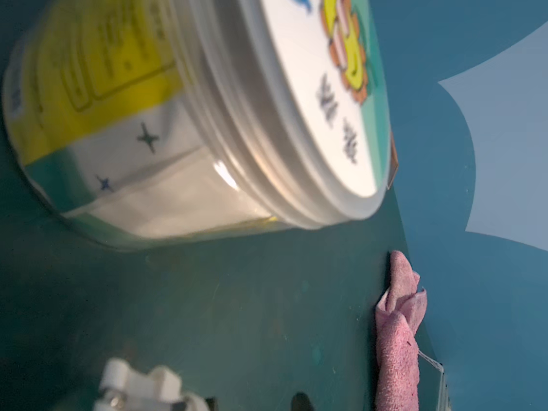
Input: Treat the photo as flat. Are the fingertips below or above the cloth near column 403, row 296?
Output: below
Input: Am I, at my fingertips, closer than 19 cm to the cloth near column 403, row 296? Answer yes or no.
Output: no
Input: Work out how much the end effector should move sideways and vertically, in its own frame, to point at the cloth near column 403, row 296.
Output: 17.7 cm to the right, 16.9 cm down
